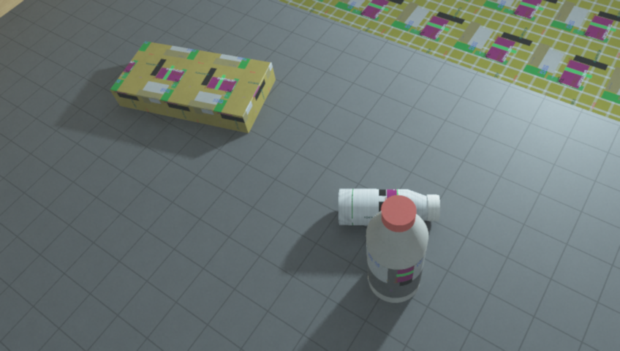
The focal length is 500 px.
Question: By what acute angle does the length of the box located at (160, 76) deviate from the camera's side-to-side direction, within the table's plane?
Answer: about 19 degrees

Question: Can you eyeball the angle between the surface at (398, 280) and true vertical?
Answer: about 0 degrees

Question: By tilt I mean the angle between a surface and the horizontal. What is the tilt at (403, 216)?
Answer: about 0 degrees

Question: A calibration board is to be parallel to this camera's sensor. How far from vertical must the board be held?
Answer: about 56 degrees

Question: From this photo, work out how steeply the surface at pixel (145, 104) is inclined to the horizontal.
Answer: about 90 degrees

